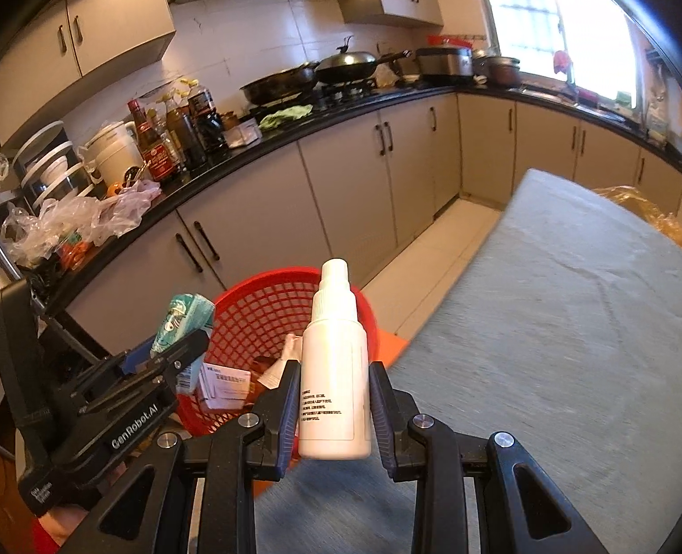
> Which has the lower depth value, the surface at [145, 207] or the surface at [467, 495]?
The surface at [467, 495].
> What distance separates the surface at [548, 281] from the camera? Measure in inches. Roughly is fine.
9 inches.
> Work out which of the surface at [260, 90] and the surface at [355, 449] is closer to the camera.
The surface at [355, 449].
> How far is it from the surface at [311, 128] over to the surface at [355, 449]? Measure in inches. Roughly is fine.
32 inches.
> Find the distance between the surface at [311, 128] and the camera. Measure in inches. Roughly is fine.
28 inches.
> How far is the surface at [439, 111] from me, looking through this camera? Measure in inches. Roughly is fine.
45 inches.
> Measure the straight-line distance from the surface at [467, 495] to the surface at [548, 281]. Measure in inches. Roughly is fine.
8 inches.
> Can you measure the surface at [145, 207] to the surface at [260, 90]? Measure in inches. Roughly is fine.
24 inches.
